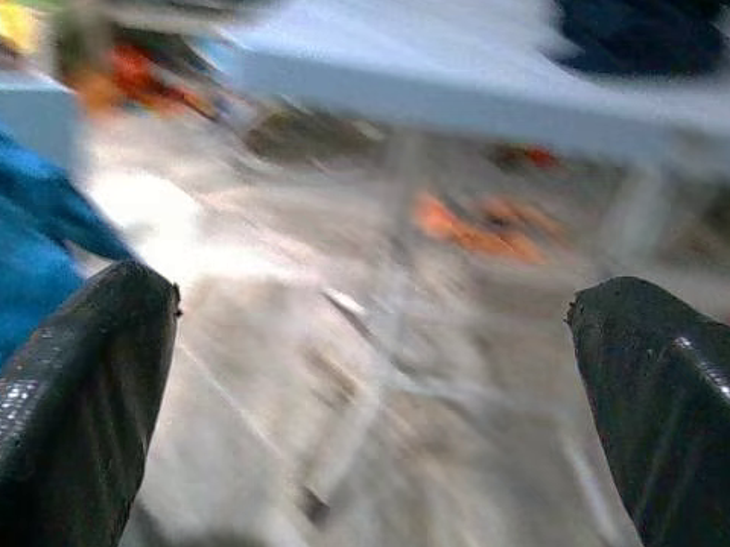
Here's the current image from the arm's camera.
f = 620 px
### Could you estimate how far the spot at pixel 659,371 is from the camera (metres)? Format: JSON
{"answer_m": 0.077}

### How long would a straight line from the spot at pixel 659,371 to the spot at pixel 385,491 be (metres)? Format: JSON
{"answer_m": 0.977}

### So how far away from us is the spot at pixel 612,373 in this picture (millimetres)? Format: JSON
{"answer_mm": 90}

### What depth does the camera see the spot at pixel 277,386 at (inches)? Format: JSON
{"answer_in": 44.7}

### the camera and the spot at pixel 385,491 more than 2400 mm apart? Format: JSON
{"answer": false}

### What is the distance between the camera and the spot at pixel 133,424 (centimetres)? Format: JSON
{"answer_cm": 8.0}

